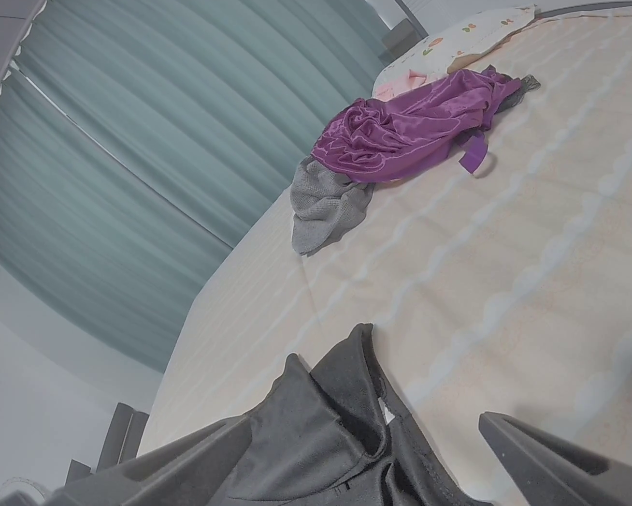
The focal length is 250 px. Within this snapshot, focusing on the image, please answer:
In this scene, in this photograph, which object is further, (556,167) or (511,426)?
(556,167)

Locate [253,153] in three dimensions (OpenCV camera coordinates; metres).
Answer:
(-0.396, -0.621, 1.545)

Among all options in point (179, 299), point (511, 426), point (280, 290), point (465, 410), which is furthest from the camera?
point (179, 299)

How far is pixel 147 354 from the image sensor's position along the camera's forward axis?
7.162 ft

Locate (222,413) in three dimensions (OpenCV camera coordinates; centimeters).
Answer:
(-14.7, 22.8, 31.8)

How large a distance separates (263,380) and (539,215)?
34.3 cm

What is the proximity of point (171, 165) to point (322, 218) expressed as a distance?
1.55 metres

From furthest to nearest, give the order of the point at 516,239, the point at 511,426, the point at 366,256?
the point at 366,256, the point at 516,239, the point at 511,426

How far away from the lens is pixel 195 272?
1861 mm

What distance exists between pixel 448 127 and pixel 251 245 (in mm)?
804

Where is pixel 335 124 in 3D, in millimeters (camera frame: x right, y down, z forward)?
(29, -234, 439)

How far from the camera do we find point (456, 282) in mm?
172

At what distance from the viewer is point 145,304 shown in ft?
6.42

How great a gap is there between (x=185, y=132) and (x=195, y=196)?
0.41 metres

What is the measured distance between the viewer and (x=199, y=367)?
0.54m

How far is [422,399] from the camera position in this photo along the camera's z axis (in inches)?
5.29

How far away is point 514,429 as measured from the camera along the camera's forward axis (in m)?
0.05

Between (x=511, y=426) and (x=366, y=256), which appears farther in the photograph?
(x=366, y=256)

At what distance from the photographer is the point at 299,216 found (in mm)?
425

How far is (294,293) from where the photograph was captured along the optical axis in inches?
14.94

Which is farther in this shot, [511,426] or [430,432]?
[430,432]

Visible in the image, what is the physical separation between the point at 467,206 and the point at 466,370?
0.527ft

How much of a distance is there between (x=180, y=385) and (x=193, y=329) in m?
0.33
